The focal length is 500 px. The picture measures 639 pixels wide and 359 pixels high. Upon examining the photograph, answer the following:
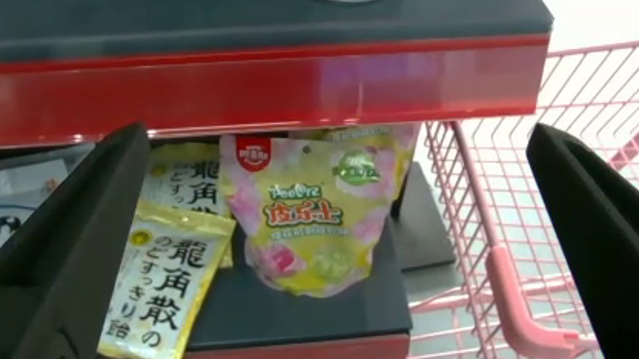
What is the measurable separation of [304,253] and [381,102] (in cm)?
31.2

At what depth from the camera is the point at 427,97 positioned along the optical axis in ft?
0.810

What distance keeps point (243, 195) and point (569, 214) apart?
16.14 inches

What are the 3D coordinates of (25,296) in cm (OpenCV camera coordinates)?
(-4.2, 1.7, 7.0)

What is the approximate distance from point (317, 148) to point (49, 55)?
286 mm

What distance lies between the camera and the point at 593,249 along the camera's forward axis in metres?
0.099

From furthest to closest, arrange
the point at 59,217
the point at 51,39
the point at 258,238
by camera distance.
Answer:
the point at 258,238 > the point at 51,39 > the point at 59,217

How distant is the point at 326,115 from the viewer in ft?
0.806

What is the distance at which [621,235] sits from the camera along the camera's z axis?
9.0cm

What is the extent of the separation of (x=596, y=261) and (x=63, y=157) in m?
0.641

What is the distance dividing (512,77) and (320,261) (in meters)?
0.336

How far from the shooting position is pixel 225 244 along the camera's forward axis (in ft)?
1.945

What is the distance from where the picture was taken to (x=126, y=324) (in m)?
0.531

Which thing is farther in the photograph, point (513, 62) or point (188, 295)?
point (188, 295)

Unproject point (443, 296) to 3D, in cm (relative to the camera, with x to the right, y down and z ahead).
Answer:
(24.8, 23.7, 104.4)

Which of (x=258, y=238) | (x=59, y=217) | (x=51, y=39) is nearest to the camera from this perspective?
(x=59, y=217)

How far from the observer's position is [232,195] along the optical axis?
0.501 m

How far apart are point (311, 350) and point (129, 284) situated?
0.213 meters

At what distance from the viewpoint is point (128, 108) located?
233mm

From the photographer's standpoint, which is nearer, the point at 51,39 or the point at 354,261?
the point at 51,39

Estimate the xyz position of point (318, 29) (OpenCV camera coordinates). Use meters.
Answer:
(-0.001, -0.070, 0.231)

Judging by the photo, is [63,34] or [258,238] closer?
[63,34]

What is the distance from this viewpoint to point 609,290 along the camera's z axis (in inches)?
3.71
